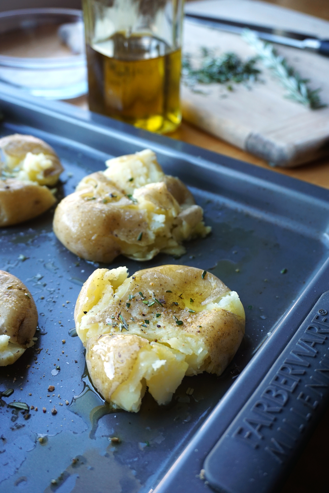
### Checking: how far is point (7,308) from my camera right now (cm)?
34.5 centimetres

### What distance is the smashed potato at (156,330) from the camera at (cm)?
33.5 centimetres

### Checking: how far is point (280,398) from my camera right now (cm)?
30.7 centimetres

### Let me know how far beyond point (263,368) point (4,163) sits along the viewing direction. Answer in cm.
11.3 centimetres

### How far away does the olive oil in bottle sit from the point where this was shot (cm)?
44.8 centimetres

### Please determine how far apart the olive oil in bottle at (135,81) and the smashed potato at (156,330) are. Answer in cm.
18.0 centimetres

### distance point (4,163) and point (263,368)
Answer in cm.
20.5 centimetres

